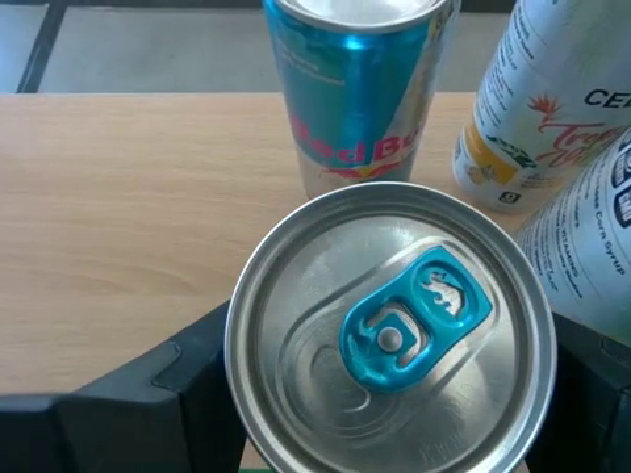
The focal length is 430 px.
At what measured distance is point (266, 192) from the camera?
0.755 feet

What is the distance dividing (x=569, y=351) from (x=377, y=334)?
32mm

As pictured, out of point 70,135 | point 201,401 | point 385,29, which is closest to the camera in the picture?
point 201,401

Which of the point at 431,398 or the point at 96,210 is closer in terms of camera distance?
the point at 431,398

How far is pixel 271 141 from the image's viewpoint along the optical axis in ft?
0.785

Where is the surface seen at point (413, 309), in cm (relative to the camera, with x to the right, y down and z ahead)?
(1.7, 1.2, 7.2)

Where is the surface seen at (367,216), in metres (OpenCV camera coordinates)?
(0.010, -0.004, 0.083)

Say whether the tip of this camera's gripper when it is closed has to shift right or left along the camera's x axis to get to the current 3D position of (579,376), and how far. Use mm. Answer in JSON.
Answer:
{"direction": "right", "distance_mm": 25}

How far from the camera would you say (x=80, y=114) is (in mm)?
254

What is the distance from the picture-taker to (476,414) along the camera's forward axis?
2.71 inches

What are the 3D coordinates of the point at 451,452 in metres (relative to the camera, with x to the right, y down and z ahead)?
(0.022, 0.035, 0.067)

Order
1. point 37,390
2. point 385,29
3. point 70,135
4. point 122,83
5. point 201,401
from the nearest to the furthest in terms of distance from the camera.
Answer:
point 201,401 < point 385,29 < point 37,390 < point 70,135 < point 122,83

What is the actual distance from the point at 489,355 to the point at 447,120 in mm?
190

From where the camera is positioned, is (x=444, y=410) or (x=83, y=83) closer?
(x=444, y=410)

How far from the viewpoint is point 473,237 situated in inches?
3.09

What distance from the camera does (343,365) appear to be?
0.239ft

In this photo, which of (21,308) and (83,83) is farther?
(83,83)

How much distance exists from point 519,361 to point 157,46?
1792 mm

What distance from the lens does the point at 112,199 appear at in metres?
0.235

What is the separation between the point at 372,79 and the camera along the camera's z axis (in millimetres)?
116

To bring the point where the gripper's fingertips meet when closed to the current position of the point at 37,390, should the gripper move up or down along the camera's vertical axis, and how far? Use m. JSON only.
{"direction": "down", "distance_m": 0.054}

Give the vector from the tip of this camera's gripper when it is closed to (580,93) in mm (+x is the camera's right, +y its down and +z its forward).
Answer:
(63, -62, 16)

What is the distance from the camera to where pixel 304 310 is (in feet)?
0.253

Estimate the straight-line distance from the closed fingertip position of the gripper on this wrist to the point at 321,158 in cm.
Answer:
6.9

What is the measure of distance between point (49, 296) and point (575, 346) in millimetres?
233

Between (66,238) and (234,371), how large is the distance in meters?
0.197

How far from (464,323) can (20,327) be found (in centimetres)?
22.5
